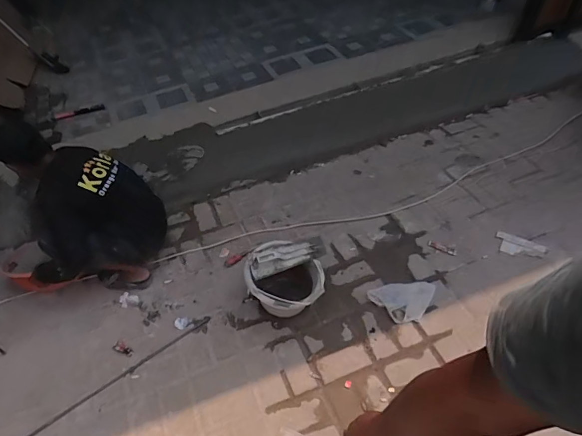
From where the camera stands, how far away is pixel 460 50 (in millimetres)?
2278

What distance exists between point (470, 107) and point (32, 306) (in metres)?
2.675

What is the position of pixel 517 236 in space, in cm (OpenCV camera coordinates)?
(94.8, 7.9, 175.8)

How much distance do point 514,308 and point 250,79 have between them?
2.703 metres

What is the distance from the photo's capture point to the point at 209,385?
141.6cm

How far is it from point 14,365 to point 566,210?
92.64 inches

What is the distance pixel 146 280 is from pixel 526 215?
5.547 ft

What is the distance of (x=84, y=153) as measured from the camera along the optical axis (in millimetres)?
1574

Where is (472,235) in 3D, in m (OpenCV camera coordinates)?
(0.770, 0.076, 1.770)

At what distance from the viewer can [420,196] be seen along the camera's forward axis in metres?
1.923

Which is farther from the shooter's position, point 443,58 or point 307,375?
point 443,58

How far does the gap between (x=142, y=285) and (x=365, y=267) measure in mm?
973

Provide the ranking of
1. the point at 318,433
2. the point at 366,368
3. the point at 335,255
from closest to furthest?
1. the point at 318,433
2. the point at 366,368
3. the point at 335,255

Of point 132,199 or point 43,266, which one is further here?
point 132,199

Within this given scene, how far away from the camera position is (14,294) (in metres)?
1.659

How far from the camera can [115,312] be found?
1.642m

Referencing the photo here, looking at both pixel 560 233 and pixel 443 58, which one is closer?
pixel 560 233

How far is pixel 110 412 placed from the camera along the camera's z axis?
53.13 inches

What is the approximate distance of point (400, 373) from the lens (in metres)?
1.420

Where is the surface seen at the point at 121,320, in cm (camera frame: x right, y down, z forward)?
(-70.8, 42.7, 161.5)

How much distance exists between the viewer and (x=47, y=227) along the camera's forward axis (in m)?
1.454

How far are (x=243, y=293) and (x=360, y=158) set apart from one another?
3.147 ft

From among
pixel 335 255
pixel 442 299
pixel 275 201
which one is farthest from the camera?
pixel 275 201
